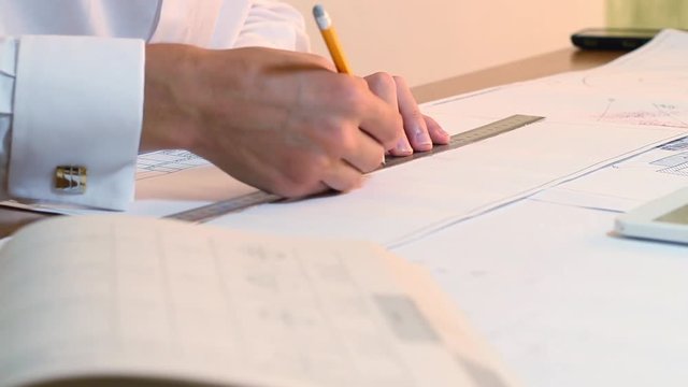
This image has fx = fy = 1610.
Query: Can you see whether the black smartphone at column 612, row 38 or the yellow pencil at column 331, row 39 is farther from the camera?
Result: the black smartphone
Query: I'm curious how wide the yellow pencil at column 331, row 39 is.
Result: approximately 0.8 cm
